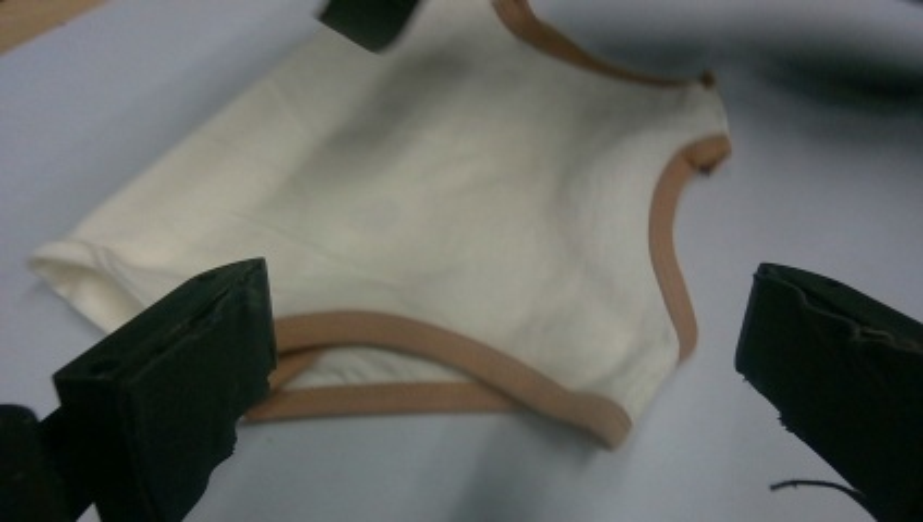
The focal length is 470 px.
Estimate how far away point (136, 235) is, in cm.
19.7
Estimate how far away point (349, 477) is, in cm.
14.9
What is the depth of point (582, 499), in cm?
14.9
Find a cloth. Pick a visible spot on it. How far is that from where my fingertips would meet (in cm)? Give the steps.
Where the fingertips would meet: at (502, 292), depth: about 11.4 cm
Cloth: at (447, 177), depth: about 22.4 cm
Forward = object depth - fingertip depth = 22.4 - 11.4 = 11.0 cm
Right of the fingertips: about -1.6 cm
Down from the fingertips: about -4.7 cm
Total distance = sqrt(forward^2 + right^2 + down^2) = sqrt(11.0^2 + (-1.6)^2 + (-4.7)^2) = 12.1 cm
